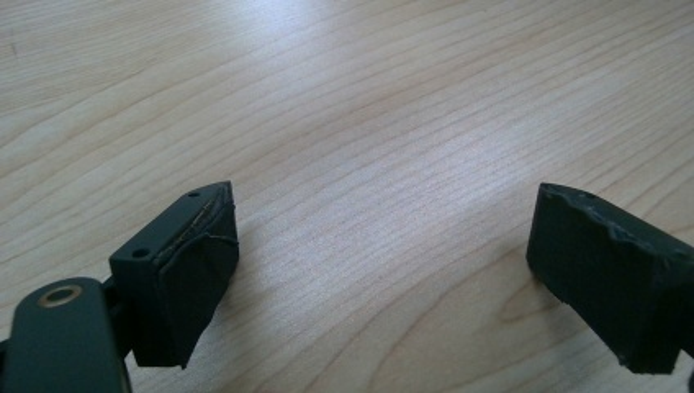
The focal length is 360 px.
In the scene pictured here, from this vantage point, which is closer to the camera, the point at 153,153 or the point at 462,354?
the point at 462,354

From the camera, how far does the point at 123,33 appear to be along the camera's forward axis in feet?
0.462

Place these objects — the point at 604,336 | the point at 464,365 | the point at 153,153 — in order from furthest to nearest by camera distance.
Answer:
the point at 153,153
the point at 464,365
the point at 604,336

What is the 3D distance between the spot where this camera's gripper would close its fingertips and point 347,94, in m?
0.042

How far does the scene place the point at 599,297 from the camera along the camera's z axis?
66 mm

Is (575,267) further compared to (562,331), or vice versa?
(562,331)

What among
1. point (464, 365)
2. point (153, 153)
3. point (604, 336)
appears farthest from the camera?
point (153, 153)

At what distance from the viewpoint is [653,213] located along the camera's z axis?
0.348ft

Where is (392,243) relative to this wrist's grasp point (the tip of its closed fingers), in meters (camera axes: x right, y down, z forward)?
(0.003, 0.011, -0.009)

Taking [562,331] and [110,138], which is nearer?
[562,331]

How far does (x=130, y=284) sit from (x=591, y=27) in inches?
7.01

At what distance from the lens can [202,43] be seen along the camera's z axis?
0.138m

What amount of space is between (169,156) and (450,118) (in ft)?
0.310

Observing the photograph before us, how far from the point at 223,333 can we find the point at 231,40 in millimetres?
108

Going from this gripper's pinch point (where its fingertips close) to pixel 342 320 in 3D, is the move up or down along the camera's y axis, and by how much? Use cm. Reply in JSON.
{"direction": "down", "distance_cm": 3.0}

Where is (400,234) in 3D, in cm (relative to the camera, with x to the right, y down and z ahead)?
(1.5, 1.1, 10.3)

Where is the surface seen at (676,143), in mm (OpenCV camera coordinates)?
(109, -18, 117)

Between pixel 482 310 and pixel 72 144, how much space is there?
138 mm

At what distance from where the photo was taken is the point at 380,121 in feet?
0.397

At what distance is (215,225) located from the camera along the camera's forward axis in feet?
0.262

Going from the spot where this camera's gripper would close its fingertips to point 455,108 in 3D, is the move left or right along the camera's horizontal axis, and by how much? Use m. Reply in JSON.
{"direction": "right", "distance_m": 0.028}

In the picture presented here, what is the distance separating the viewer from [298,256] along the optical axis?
10.1 cm

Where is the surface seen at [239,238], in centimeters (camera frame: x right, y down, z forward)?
(-3.1, 1.2, 10.3)

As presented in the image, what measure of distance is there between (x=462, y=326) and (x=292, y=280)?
0.047 metres

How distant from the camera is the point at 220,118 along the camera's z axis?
0.399 ft

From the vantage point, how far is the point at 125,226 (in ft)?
0.344
